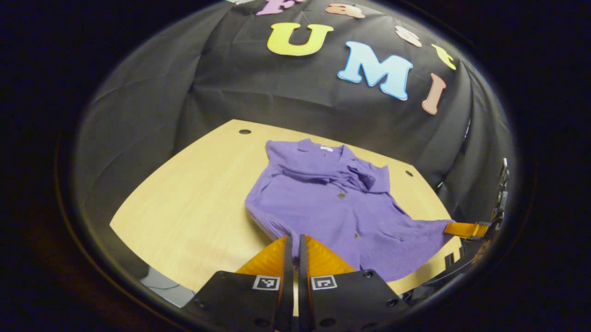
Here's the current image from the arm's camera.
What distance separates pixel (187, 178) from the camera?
Roughly 347 mm
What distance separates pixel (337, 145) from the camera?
Roughly 701 mm
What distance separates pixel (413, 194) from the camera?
Roughly 456 mm
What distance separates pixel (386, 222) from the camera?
Roughly 328 mm
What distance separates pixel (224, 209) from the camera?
Roughly 300 mm
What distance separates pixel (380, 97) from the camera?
Roughly 578 mm
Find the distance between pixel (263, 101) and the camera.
Roughly 705 mm
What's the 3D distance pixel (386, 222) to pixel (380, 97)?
Roughly 658 mm
